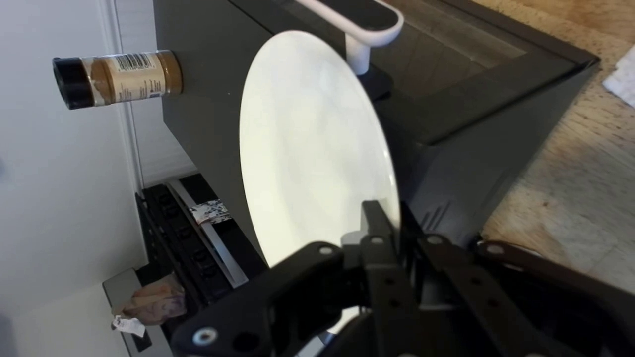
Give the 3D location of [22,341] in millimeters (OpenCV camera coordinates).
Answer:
(-1454, 782, 1775)

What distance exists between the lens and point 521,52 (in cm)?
23.7

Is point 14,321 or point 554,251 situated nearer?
point 554,251

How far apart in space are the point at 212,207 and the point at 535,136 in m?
1.557

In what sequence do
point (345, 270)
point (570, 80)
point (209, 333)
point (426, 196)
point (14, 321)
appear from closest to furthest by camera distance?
point (209, 333)
point (345, 270)
point (426, 196)
point (570, 80)
point (14, 321)

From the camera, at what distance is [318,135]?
19.3 centimetres

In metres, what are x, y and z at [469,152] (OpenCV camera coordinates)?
(0.079, -0.015, 0.193)

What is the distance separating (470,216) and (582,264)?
0.377 feet

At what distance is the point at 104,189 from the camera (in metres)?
1.666

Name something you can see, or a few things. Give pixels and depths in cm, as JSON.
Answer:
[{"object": "spice jar", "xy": [118, 79], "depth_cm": 32.6}, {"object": "white plate", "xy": [307, 134], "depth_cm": 20.2}, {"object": "black toaster oven", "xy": [209, 84], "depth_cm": 31.3}]

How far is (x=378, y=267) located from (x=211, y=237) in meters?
1.570

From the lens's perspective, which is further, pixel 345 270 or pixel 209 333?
pixel 345 270

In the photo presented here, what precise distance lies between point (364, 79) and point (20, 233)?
1.921 meters

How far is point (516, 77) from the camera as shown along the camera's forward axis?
21.4cm

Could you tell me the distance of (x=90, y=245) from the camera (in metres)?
1.810

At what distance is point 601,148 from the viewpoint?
0.905ft

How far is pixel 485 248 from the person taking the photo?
0.120 m

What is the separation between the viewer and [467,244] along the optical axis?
354 millimetres
